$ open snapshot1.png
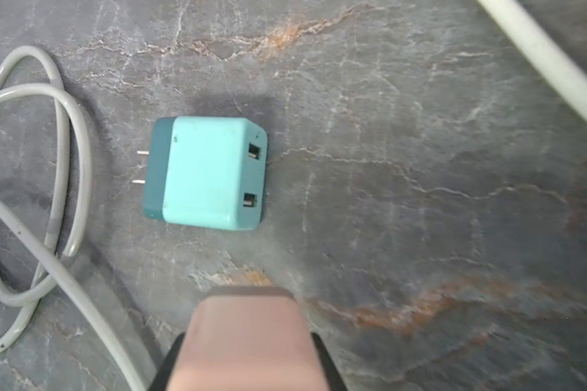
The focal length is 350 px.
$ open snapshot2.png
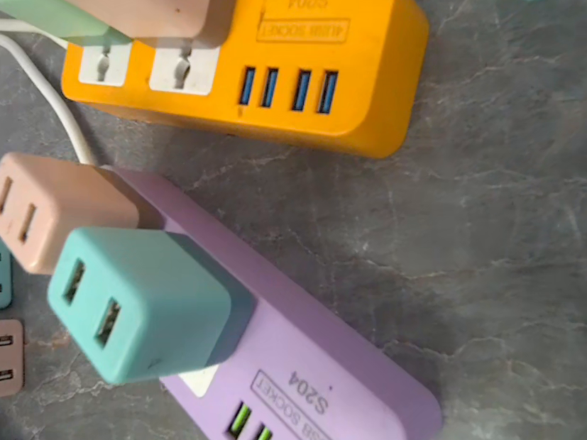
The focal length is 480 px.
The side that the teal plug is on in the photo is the left.
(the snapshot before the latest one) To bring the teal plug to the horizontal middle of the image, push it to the right.
